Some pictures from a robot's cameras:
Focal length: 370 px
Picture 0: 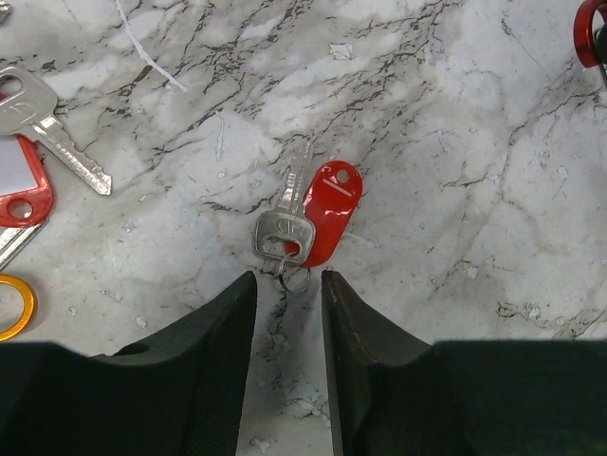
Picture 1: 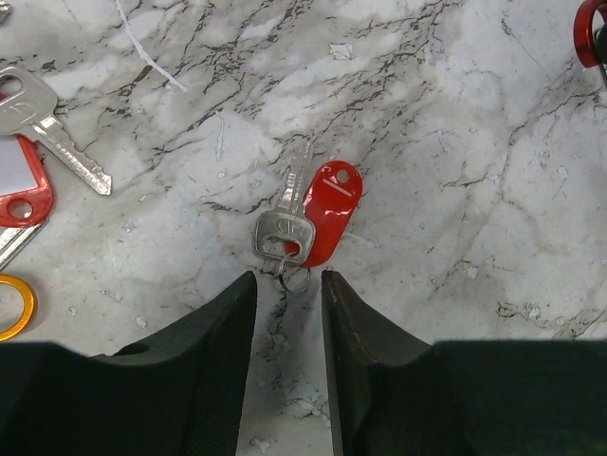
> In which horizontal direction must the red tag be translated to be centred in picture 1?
right
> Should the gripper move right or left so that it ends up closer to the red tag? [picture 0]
left
